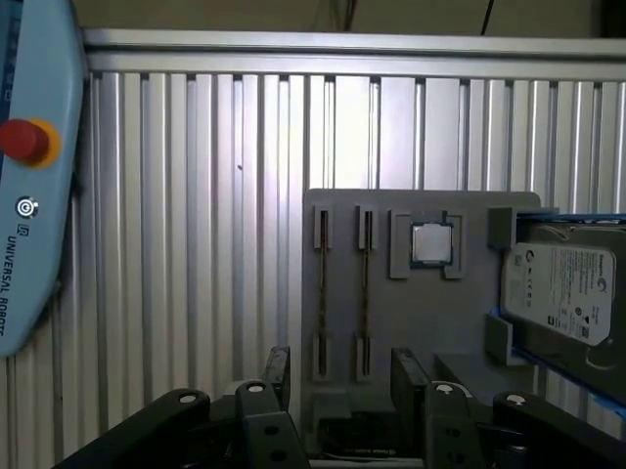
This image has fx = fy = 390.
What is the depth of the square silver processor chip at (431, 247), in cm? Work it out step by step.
Physical size ≈ 3.4 cm
Opposite edges: (431, 224), (431, 264)
Apparent size = 264 - 224 = 40 px
Depth = focal length * physical size / apparent size = 390 * 3.4 / 40 = 33.1 cm
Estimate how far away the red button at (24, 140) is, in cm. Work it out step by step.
Physical size ≈ 2.9 cm
Opposite edges: (24, 120), (24, 161)
Apparent size = 161 - 120 = 41 px
Depth = focal length * physical size / apparent size = 390 * 2.9 / 41 = 27.6 cm
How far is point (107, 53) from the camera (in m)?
0.33
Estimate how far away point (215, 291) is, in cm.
33.9
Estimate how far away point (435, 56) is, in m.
0.34
